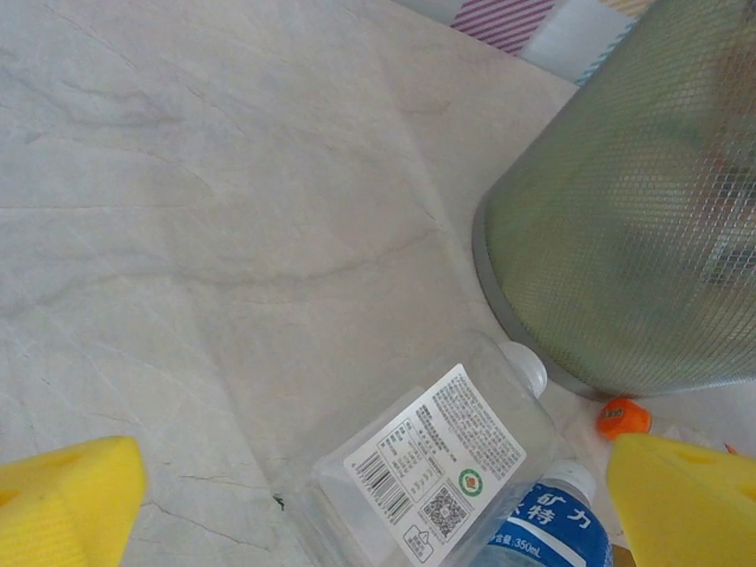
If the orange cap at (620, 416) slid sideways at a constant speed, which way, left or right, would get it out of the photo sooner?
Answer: right
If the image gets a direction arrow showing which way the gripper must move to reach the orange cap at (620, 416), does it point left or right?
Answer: right
